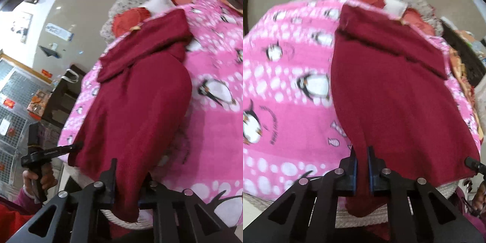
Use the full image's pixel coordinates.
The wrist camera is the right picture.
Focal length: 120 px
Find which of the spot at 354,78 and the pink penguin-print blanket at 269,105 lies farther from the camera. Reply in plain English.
In terms of distance to the camera, between the spot at 354,78 and the pink penguin-print blanket at 269,105 the larger belongs to the spot at 354,78.
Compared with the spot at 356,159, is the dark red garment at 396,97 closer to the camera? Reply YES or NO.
NO.
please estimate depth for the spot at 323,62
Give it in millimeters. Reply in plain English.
The estimated depth of the spot at 323,62 from the camera is 172 millimeters.
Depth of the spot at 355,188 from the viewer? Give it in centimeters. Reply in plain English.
The camera sees the spot at 355,188 at a depth of 6.7 centimeters.
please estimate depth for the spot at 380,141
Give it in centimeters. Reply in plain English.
From the lens, the spot at 380,141 is about 15.4 centimeters away.
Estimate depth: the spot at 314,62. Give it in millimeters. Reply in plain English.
The depth of the spot at 314,62 is 165 millimeters.
